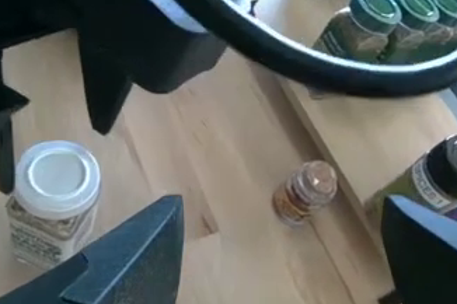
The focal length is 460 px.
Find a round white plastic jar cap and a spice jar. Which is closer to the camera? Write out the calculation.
Round white plastic jar cap: pixel (58, 170), depth ≈ 24.9 cm
Spice jar: pixel (307, 191), depth ≈ 37.6 cm
Comparison: 24.9 < 37.6
Closer: round white plastic jar cap
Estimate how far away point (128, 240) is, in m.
0.079
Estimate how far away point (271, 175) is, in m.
0.436
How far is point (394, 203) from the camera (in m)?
0.099
